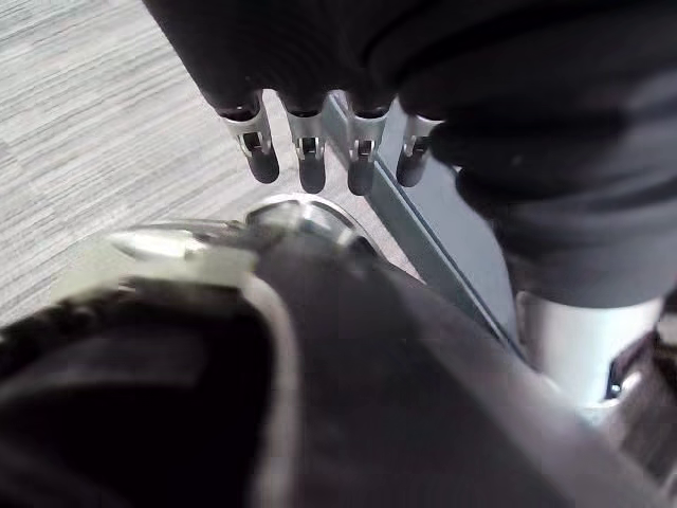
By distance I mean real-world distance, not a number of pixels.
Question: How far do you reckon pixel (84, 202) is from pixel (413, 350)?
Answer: 646 mm

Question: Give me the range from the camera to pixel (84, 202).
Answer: 539 mm

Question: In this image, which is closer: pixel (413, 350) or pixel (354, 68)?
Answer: pixel (354, 68)

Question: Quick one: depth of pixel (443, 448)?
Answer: 83 mm

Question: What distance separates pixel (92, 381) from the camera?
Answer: 95 mm

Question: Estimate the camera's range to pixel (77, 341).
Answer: 108 mm

